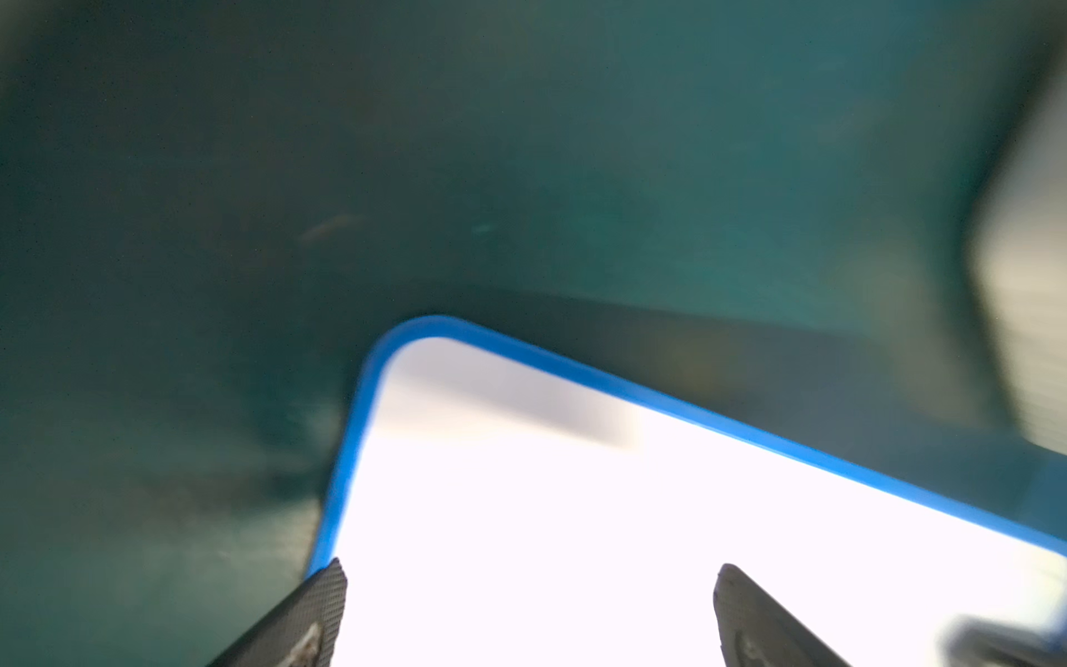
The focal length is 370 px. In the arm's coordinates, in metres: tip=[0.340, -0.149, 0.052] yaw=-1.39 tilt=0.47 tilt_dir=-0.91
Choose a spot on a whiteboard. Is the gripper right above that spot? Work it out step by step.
Whiteboard: at (546, 503)
Spot straight below the gripper: (484, 488)
Offset right in the image ≈ 0.023 m
Offset up in the image ≈ -0.010 m
Image right, in the arm's axes = (cos(yaw), sin(yaw)) = (cos(-1.39), sin(-1.39)) = (0.180, -0.984)
Image up, in the arm's axes = (-sin(yaw), cos(yaw)) = (0.984, 0.180)
Move = offset right × image right + offset up × image up = 0.023 × (0.180, -0.984) + (-0.010) × (0.984, 0.180) = (-0.006, -0.024) m
Goal = tip + move = (0.340, -0.149) + (-0.006, -0.024) = (0.334, -0.173) m
Distance to move = √((-0.006)² + (-0.024)²) = 0.025 m
Lined up (within 0.02 m)? 0.025 ≥ 0.02, so no
